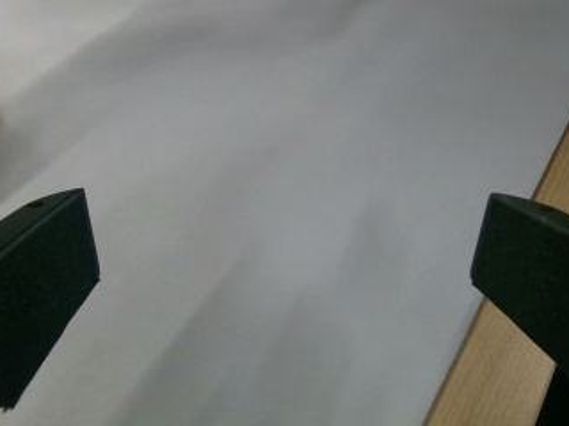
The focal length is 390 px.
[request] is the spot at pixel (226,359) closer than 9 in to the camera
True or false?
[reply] true
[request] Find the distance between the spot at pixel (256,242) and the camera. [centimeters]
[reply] That's 14.9 cm.
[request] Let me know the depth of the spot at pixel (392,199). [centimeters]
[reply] The camera is 16.0 cm from the spot at pixel (392,199).
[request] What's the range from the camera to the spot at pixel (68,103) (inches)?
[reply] 7.4 in from the camera.
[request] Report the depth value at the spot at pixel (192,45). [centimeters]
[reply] It's 21.2 cm away.
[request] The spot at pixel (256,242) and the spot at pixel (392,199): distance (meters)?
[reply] It's about 0.058 m.
